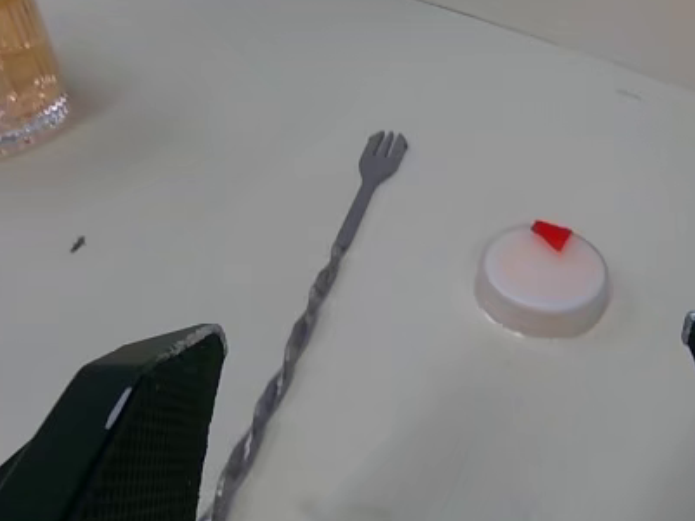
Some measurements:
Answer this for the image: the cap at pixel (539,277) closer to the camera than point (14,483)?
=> nope
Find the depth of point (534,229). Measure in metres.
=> 0.200
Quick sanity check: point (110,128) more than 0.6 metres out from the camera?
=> nope
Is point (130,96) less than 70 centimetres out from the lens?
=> yep
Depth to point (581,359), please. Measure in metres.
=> 0.177
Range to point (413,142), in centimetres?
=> 25.6
